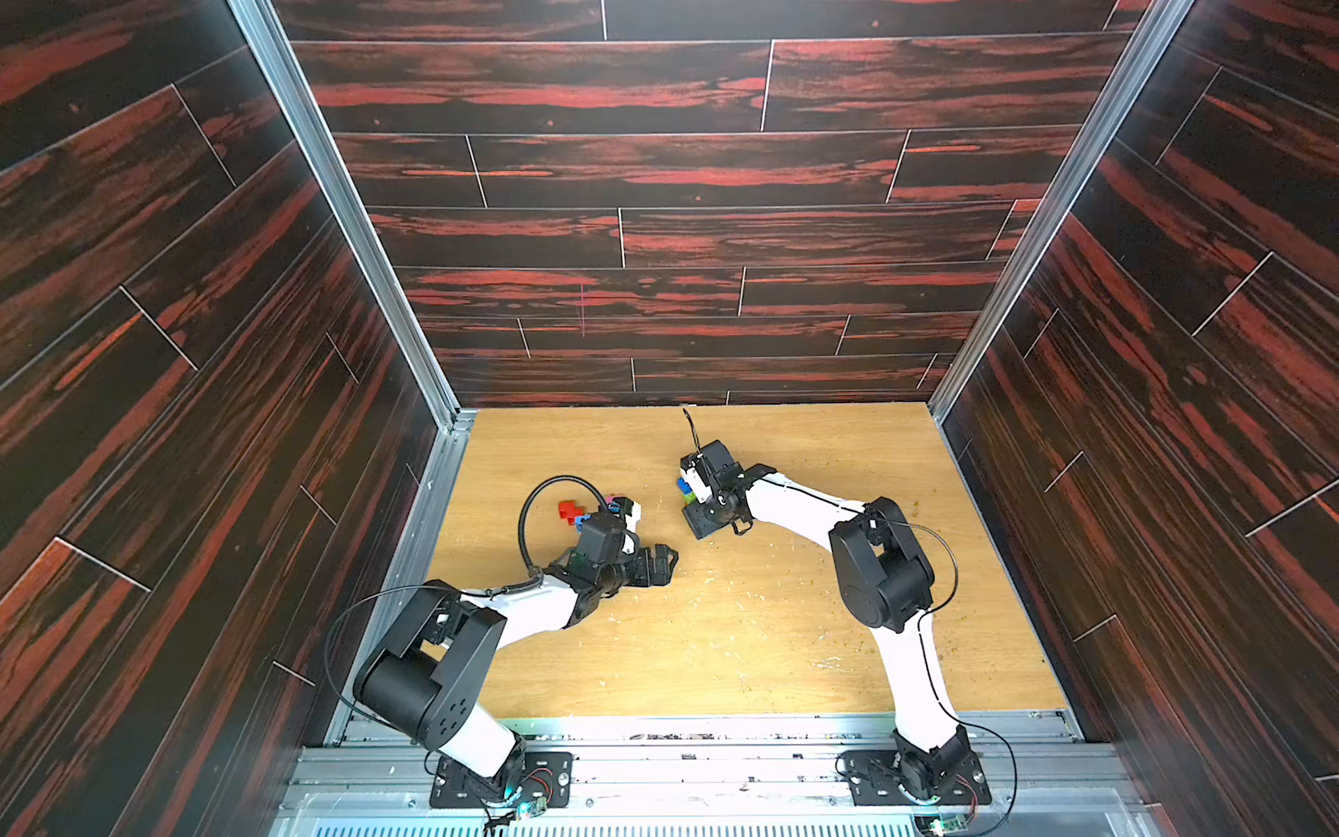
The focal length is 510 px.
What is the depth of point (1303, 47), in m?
0.532
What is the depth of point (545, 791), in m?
0.737
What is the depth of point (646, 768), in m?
0.775
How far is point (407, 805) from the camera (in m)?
0.735
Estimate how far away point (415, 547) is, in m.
1.031
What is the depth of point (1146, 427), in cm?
71.0
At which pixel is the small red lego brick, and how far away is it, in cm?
(565, 508), 104.5 cm
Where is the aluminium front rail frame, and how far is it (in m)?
(634, 775), 0.765 m
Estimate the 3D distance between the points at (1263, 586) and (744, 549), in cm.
67.1
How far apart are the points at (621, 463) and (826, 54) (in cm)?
78.1
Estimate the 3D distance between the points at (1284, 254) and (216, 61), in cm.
126.5
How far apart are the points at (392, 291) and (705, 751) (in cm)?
98.2
